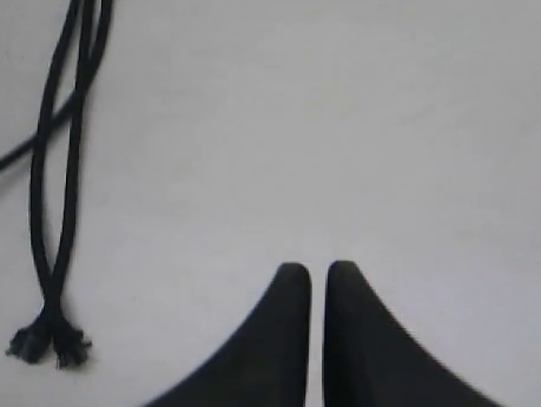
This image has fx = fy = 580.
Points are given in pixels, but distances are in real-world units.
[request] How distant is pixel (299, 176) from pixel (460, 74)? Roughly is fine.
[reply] 5 in
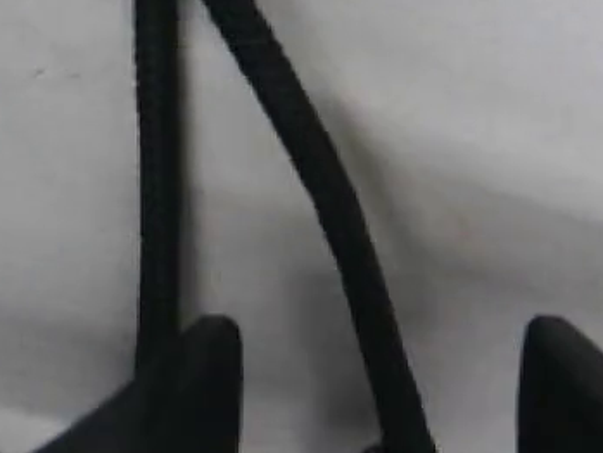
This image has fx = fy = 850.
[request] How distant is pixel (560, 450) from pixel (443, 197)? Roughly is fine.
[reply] 2 in
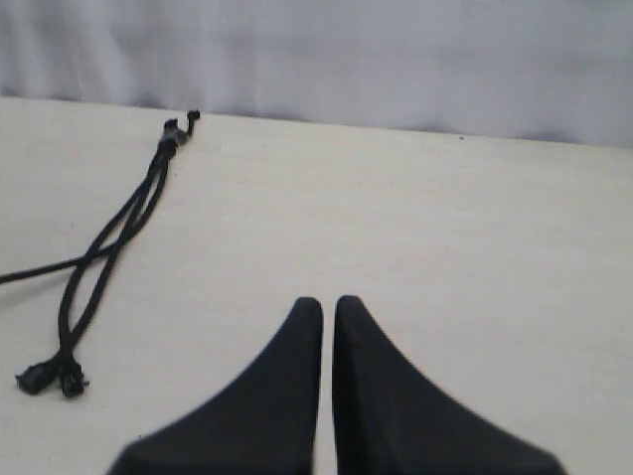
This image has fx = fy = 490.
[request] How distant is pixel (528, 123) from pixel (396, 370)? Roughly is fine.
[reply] 28 in
